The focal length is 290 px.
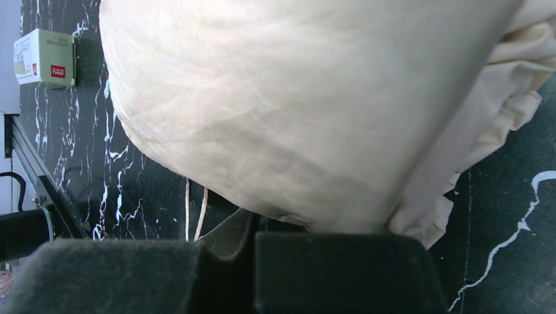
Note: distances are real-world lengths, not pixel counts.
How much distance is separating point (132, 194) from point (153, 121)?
0.612ft

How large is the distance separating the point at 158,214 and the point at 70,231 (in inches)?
8.84

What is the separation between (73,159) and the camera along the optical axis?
13.92 inches

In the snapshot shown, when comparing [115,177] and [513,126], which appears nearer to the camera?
[513,126]

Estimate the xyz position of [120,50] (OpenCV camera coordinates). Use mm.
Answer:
(-57, -40, 102)

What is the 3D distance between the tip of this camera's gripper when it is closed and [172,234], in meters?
0.111

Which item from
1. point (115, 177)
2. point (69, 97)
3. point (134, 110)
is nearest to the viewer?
point (134, 110)

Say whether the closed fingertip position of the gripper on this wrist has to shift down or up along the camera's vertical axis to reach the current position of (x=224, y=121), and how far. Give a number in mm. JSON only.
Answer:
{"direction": "up", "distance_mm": 29}

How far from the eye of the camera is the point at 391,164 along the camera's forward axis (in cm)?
7.6

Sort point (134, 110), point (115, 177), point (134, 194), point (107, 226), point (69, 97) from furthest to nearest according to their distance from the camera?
point (69, 97)
point (107, 226)
point (115, 177)
point (134, 194)
point (134, 110)

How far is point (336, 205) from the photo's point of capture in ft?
0.273

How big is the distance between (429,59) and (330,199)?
44mm

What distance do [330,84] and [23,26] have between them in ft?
1.975

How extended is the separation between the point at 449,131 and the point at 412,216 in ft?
0.089

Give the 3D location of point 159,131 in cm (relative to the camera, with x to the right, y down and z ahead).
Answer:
(-4.3, -1.0, 10.2)

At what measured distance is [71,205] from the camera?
373 millimetres

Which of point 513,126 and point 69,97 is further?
point 69,97

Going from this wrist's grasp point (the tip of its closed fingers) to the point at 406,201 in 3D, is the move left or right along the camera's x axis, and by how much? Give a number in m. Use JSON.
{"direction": "right", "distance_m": 0.046}

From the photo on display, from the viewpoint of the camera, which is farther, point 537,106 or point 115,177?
point 115,177

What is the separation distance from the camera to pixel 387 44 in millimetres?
67

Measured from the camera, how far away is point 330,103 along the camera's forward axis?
2.84 inches

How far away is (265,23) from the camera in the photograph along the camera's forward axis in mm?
72

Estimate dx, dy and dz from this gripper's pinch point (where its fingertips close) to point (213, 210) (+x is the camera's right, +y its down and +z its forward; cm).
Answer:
(-3.5, 1.6, 3.7)

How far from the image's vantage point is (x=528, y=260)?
0.298ft

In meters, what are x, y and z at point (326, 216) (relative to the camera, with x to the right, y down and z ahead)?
(0.015, 0.017, 0.086)

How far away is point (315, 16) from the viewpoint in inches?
2.66

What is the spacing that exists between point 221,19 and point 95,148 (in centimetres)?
29.3
